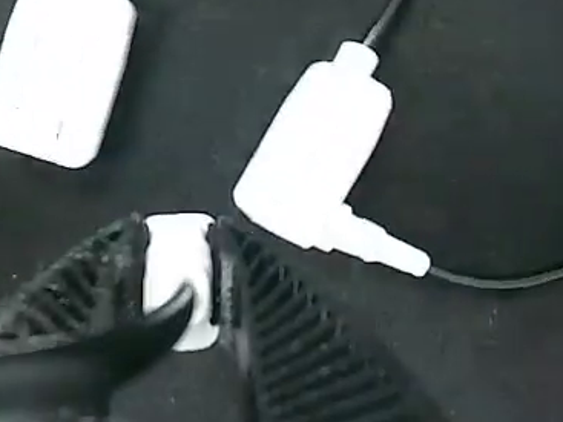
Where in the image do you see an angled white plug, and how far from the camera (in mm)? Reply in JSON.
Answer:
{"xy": [313, 160], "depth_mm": 184}

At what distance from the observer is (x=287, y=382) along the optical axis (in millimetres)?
94

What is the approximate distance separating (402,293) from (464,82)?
0.068 m

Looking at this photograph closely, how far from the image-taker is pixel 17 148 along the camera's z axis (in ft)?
0.590

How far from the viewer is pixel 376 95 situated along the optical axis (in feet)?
0.607

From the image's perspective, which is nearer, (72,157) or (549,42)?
(72,157)

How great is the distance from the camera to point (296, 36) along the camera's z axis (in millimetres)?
205

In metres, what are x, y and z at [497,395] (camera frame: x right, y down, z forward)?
(0.068, 0.058, 0.235)

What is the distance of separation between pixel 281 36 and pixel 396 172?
0.055 metres

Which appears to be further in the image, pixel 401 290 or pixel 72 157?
pixel 401 290

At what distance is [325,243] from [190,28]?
2.91 inches

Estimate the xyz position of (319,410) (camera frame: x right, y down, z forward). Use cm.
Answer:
(0.5, 2.5, 9.0)

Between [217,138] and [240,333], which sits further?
[217,138]

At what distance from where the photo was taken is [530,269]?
22.8 centimetres

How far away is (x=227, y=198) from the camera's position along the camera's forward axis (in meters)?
0.211

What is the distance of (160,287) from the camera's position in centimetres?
12.3

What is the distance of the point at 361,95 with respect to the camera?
185 millimetres

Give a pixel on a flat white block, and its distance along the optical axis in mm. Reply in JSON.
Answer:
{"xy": [62, 72], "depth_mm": 176}

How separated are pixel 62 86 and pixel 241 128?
0.183 ft
